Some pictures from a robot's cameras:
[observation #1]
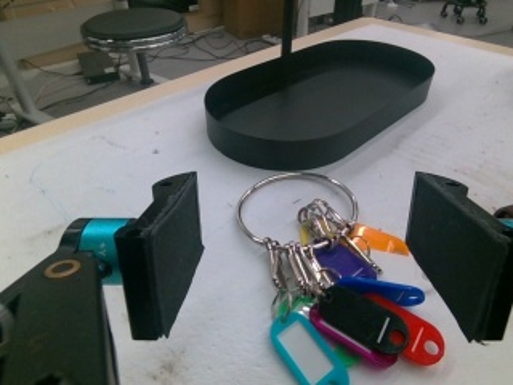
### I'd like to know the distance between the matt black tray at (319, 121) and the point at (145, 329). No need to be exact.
approximately 308 mm

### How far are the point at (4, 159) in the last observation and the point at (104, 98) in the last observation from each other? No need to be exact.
approximately 1656 mm

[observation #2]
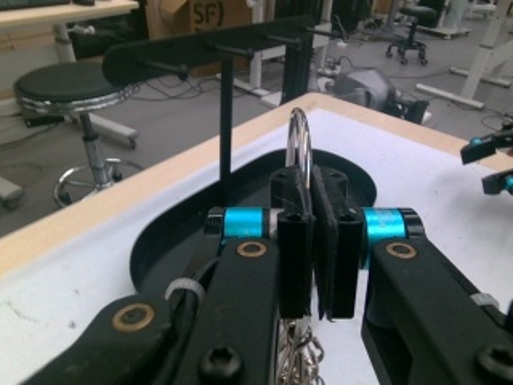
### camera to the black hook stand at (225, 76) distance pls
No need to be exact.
approximately 308 mm

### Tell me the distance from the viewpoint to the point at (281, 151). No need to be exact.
approximately 451 mm

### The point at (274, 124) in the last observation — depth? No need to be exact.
approximately 611 mm

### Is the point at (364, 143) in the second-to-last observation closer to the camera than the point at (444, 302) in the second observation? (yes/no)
no

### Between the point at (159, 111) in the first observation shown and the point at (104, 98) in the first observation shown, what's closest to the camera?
the point at (159, 111) in the first observation shown

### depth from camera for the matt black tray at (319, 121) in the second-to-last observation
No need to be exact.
approximately 356 mm

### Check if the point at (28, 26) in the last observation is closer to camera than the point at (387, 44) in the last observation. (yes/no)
yes

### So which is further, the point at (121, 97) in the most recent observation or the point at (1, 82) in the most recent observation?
the point at (1, 82) in the most recent observation

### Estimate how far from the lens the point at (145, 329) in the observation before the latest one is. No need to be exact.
approximately 80 mm

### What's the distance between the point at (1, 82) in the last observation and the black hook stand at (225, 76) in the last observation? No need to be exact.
approximately 1583 mm

